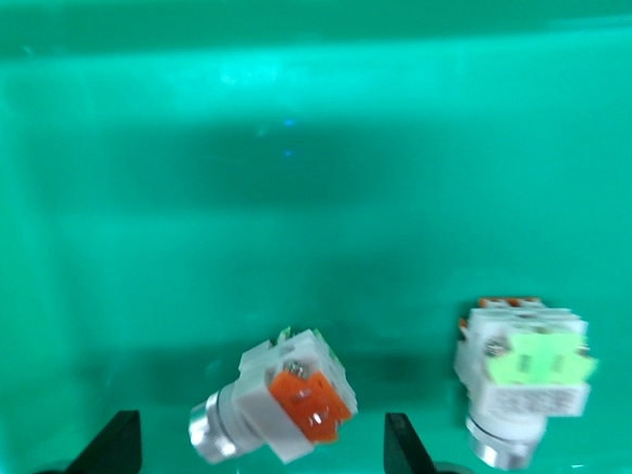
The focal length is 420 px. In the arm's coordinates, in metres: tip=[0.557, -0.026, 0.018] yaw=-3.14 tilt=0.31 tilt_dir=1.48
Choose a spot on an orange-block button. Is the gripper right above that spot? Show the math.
Orange-block button: pixel (277, 402)
Where the gripper would land: (264, 422)
Offset right in the image: about 0.006 m
Offset up in the image: about 0.016 m
Image right, in the arm's axes = (cos(yaw), sin(yaw)) = (cos(-3.14), sin(-3.14)) = (-1.000, -0.002)
Image up, in the arm's axes = (-sin(yaw), cos(yaw)) = (0.002, -1.000)
Move = offset right * image right + offset up * image up = 0.006 * (-1.000, -0.002) + 0.016 * (0.002, -1.000) = (-0.006, -0.016) m
Goal = tip + move = (0.557, -0.026) + (-0.006, -0.016) = (0.551, -0.042) m
Distance to move = sqrt((-0.006)^2 + (-0.016)^2) = 0.017 m
Lined up (within 0.02 m)? 0.017 < 0.02, so yes
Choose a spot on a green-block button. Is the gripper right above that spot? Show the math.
Green-block button: pixel (525, 379)
Where the gripper would land: (264, 422)
Offset right in the image: about 0.094 m
Offset up in the image: about 0.025 m
Image right, in the arm's axes = (cos(yaw), sin(yaw)) = (cos(-3.14), sin(-3.14)) = (-1.000, -0.002)
Image up, in the arm's axes = (-sin(yaw), cos(yaw)) = (0.002, -1.000)
Move = offset right * image right + offset up * image up = 0.094 * (-1.000, -0.002) + 0.025 * (0.002, -1.000) = (-0.094, -0.025) m
Goal = tip + move = (0.557, -0.026) + (-0.094, -0.025) = (0.463, -0.051) m
Distance to move = sqrt((-0.094)^2 + (-0.025)^2) = 0.097 m
Lined up (within 0.02 m)? 0.097 >= 0.02, so no
